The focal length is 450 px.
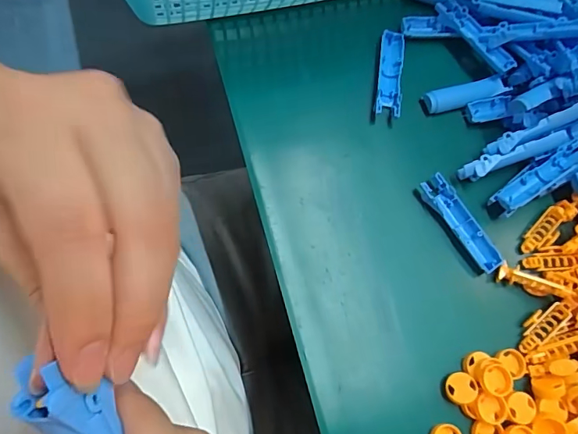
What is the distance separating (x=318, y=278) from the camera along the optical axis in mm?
308

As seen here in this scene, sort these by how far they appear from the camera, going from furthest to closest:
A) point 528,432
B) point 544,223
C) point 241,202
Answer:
point 241,202 > point 544,223 > point 528,432

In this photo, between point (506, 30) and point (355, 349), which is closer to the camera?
point (355, 349)

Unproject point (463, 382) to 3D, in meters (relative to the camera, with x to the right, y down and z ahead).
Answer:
(0.113, 0.107, 0.290)

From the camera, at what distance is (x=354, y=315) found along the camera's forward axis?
0.990 feet

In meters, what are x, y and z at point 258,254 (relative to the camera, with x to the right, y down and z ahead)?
(-0.032, 0.039, 0.477)

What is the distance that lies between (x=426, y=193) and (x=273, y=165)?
0.113 m

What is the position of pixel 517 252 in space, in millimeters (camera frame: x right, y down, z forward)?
(170, 26, 334)

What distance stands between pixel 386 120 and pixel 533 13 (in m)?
0.141

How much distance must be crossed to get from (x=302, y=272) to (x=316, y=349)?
2.03 inches

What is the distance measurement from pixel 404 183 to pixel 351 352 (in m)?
0.131

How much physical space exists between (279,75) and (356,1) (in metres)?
0.097

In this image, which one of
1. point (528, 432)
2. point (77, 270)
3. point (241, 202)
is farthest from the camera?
point (241, 202)

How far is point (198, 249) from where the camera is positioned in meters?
0.439

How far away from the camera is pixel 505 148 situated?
1.086 feet

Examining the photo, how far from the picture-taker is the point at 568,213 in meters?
0.334

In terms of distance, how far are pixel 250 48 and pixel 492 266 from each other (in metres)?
0.244

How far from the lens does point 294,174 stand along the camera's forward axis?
32.9cm

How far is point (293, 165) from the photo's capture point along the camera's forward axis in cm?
33.2

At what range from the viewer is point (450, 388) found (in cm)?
29.0

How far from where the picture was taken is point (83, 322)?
0.121 meters

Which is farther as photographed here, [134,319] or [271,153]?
[271,153]

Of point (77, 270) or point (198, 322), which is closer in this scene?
point (77, 270)
